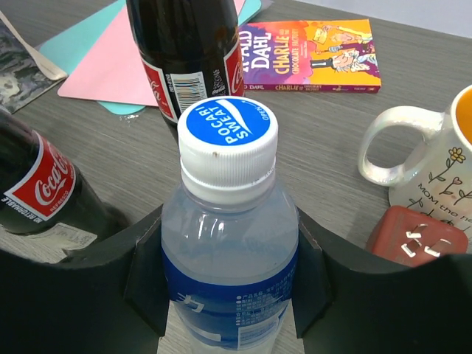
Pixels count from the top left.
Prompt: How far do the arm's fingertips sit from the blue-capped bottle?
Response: 2.2 inches

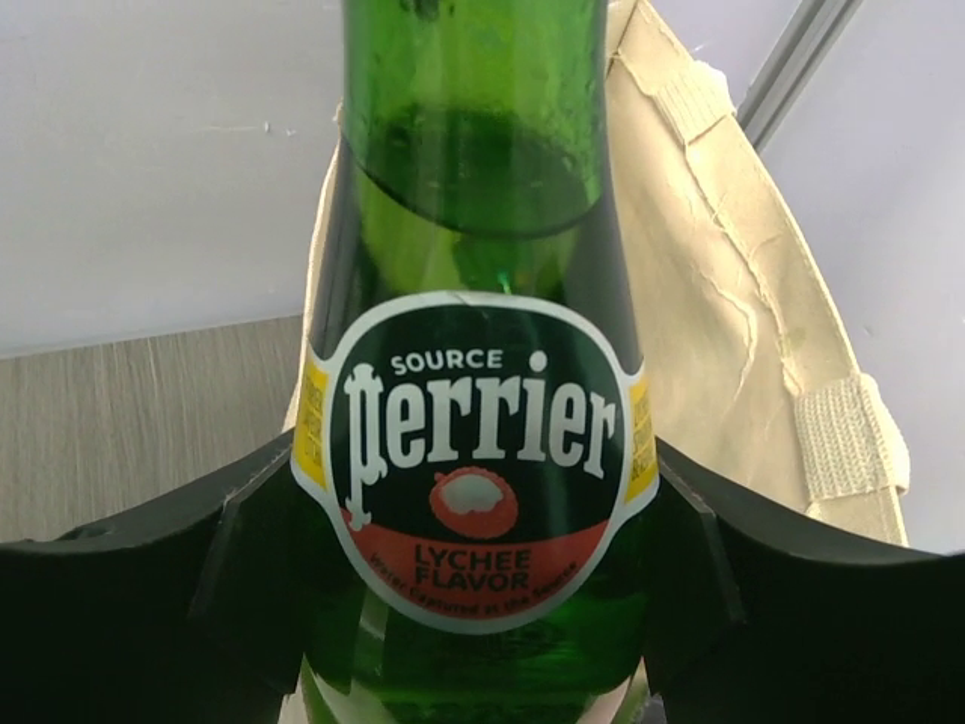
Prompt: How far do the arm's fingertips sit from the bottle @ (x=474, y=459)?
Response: 2.9 inches

